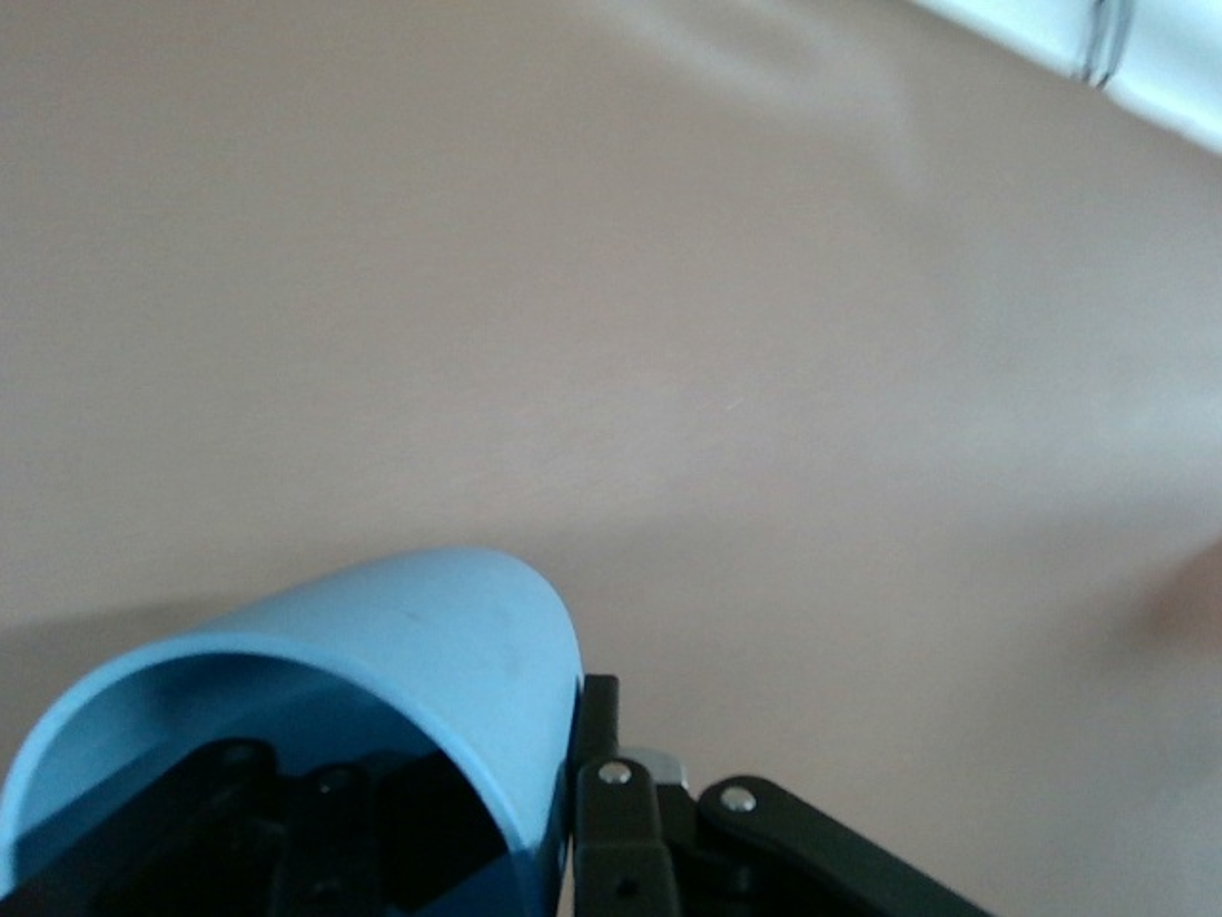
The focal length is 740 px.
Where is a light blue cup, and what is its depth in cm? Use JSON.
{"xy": [409, 654], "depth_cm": 11.0}
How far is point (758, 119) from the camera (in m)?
0.423
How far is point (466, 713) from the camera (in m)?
0.104
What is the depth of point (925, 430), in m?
0.483
